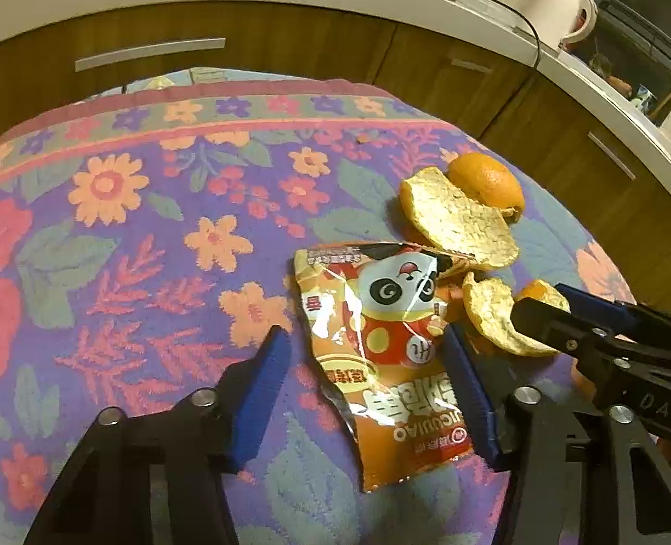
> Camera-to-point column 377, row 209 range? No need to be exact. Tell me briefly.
Looks like 0.19 m.
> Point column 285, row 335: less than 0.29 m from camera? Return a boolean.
True
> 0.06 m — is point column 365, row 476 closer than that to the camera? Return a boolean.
False
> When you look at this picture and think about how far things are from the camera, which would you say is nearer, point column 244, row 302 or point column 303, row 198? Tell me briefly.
It looks like point column 244, row 302 is nearer.
